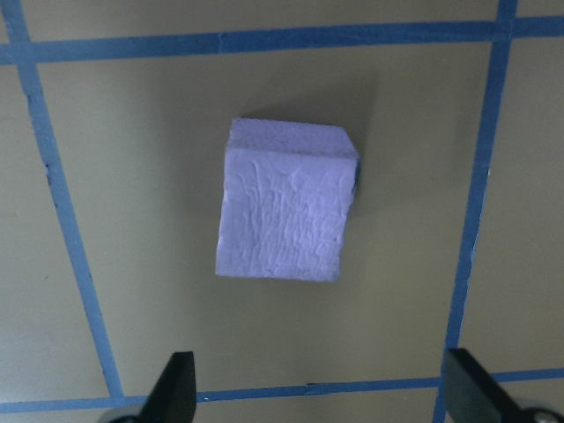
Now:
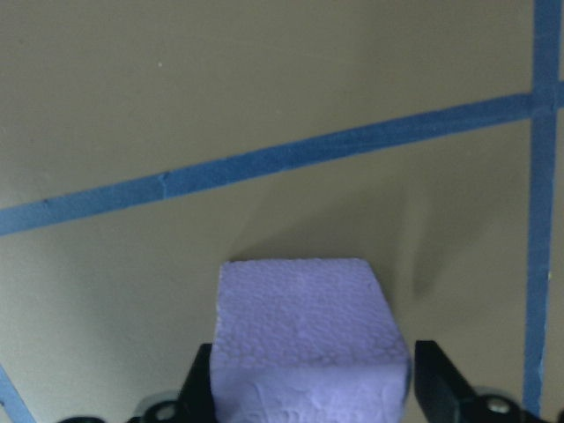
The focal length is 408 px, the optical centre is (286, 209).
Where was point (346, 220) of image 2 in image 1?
[348, 97]
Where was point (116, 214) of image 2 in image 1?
[181, 59]
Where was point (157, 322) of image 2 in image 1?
[192, 156]
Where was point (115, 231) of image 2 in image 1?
[177, 73]
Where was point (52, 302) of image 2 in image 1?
[117, 124]
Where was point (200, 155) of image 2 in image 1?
[252, 23]
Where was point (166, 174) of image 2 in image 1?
[225, 34]
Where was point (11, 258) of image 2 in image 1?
[94, 81]
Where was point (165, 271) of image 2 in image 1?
[207, 114]
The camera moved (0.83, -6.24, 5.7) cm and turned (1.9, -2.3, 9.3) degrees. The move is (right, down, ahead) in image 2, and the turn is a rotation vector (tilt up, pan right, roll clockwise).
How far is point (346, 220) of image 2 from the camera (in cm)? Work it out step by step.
Same point in image 1: (348, 97)
Lens distortion: small
Corrected for the turn = (348, 97) rotated by (-1.9, 2.3, -9.3) degrees = (346, 101)
Parallax in y = 101 − 220 = -119 px
Pixels from centre = 101 − 209 = -108 px
Depth = (focal length × move down − pixels from centre × move ahead) ÷ parallax = (408 × (-6.24) − (-108) × 5.7) ÷ (-119) = (-2545.92 − (-615.6)) ÷ (-119) = -1930.32 ÷ (-119) = 16.2 cm
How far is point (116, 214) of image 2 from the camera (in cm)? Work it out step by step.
Same point in image 1: (181, 59)
Lens distortion: small
Corrected for the turn = (181, 59) rotated by (-1.9, 2.3, -9.3) degrees = (178, 93)
Parallax in y = 93 − 214 = -121 px
Pixels from centre = 93 − 209 = -116 px
Depth = (focal length × move down − pixels from centre × move ahead) ÷ parallax = (408 × (-6.24) − (-116) × 5.7) ÷ (-121) = (-2545.92 − (-661.2)) ÷ (-121) = -1884.72 ÷ (-121) = 15.6 cm
